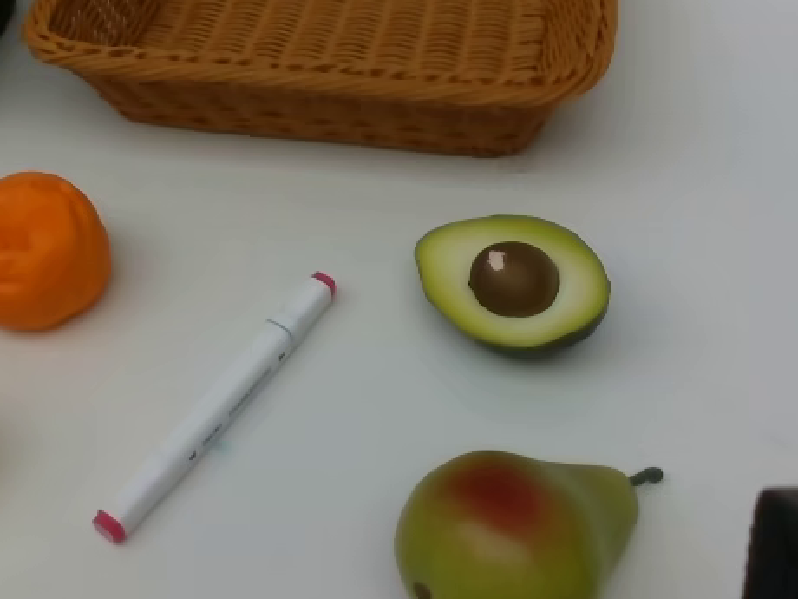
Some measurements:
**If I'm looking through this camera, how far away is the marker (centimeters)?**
43.6

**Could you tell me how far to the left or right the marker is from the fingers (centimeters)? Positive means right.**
-4.1

